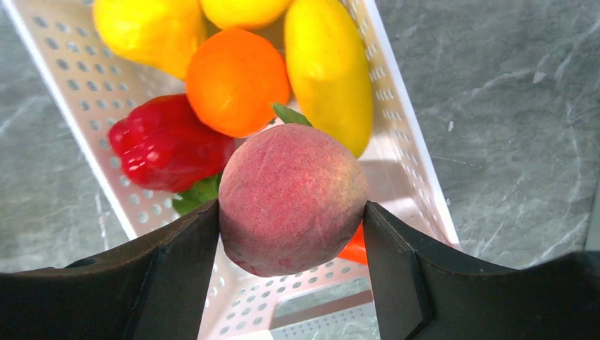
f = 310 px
In the real world, how wide is the pink-red peach? My estimate is 0.065 meters.
Which is closest to the camera between the pink-red peach and the white perforated basket? The pink-red peach is nearer.
Tell me the distance from the camera to the yellow lemon near (151, 30). Around 0.206 meters.
